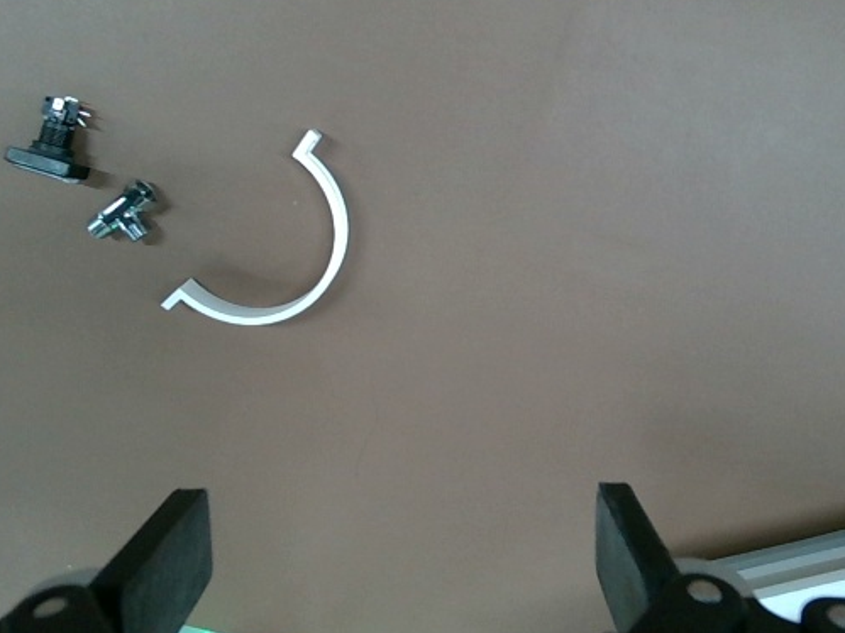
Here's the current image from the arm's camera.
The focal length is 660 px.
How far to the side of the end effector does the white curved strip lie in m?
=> Left 0.191 metres.
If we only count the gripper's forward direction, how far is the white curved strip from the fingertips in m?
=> 0.383 metres.
